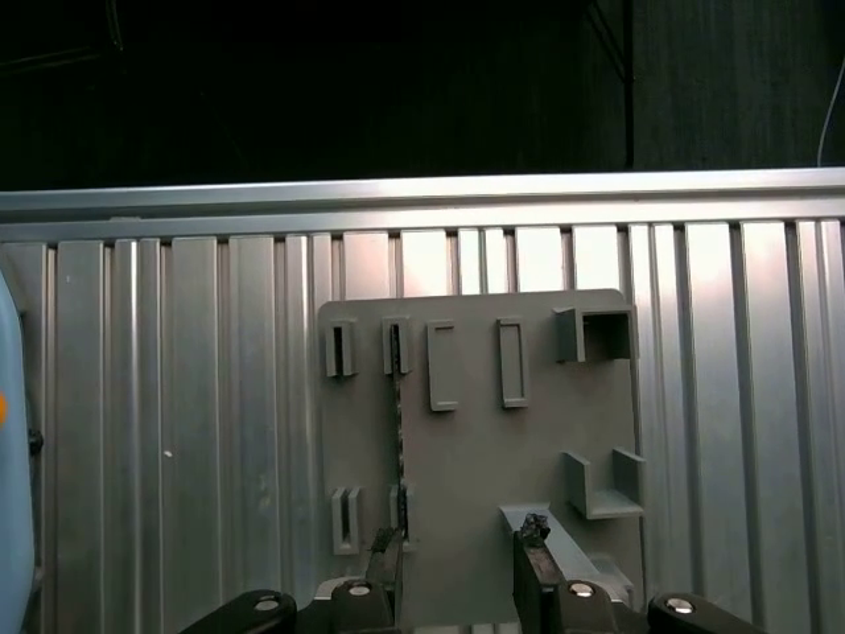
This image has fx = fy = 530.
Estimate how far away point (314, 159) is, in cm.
116.5
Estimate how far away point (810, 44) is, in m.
1.189
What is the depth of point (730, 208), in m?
0.363
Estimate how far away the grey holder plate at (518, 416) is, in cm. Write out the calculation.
Physical size ≈ 20.1 cm
Opposite edges: (324, 466), (631, 452)
Apparent size = √((631 − 324)² + (466 − 452)²) = 307 px
Depth = focal length × physical size ÷ apparent size = 530 × 20.1 ÷ 307 = 34.7 cm
